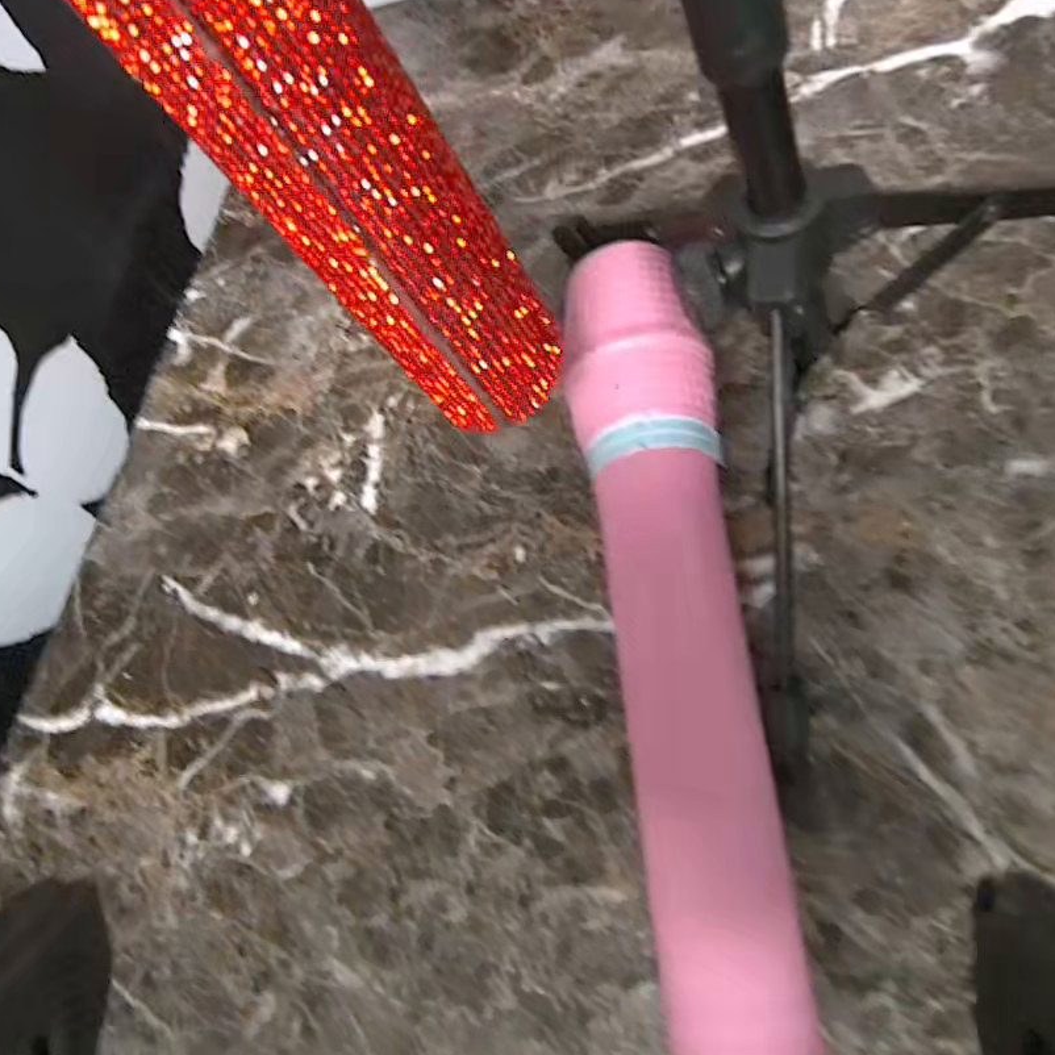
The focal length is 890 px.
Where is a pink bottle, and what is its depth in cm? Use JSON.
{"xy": [638, 357], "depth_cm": 24.5}
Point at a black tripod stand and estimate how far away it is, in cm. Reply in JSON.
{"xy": [770, 230], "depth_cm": 20.4}
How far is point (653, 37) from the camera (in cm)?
37.2
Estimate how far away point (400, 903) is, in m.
0.244
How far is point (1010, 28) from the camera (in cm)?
30.2
